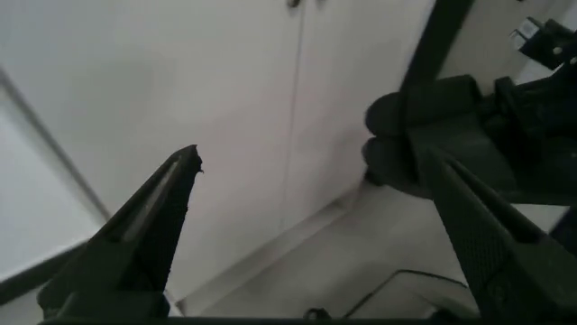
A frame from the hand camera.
farthest of point <196, 278> and point <148, 158> ... Point <196, 278>
far object point <22, 191> vs point <387, 134> ... Point <22, 191>
closest to lens, point <68, 173> or point <223, 240> ... Point <68, 173>
camera-to-point <330, 252> distance ... 87.3 centimeters
range point <68, 173> to point <196, 278> ... 35.1 centimeters
